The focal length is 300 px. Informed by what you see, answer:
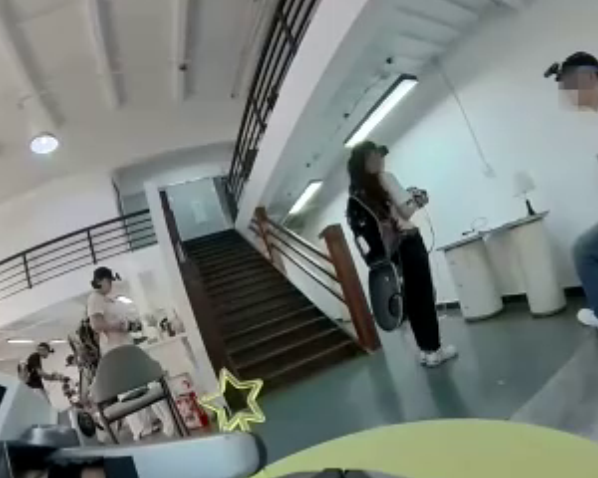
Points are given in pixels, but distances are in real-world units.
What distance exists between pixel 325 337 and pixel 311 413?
48.71 inches

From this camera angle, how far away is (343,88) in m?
2.886

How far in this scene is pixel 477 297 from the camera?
226.5 centimetres

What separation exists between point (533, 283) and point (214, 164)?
292.03 inches

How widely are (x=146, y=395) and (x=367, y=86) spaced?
3.211 meters

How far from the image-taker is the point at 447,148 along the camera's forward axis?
2.776 m

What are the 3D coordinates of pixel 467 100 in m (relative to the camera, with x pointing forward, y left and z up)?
(2.450, -1.424, 1.315)

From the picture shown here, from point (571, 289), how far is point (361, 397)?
6.256 ft

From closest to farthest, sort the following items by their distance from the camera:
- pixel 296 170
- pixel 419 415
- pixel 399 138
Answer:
pixel 419 415 < pixel 399 138 < pixel 296 170

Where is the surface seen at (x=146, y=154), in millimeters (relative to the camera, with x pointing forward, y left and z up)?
(6550, 3291, 1929)

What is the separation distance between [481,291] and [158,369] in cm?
253.2

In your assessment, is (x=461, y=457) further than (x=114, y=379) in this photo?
No

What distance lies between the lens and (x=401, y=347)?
2266mm

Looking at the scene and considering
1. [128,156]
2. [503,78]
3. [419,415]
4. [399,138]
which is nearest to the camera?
[419,415]

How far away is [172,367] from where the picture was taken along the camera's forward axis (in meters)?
2.205

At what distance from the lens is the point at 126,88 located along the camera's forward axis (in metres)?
6.103

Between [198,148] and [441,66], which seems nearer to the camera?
[441,66]

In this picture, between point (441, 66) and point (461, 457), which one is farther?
point (441, 66)

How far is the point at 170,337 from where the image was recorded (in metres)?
2.268

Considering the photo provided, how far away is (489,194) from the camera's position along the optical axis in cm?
242.3

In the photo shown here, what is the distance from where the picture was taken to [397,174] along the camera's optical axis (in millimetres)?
3499

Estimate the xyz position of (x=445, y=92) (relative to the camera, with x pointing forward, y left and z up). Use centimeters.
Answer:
(264.5, -130.5, 145.2)

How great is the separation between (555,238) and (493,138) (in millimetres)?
989
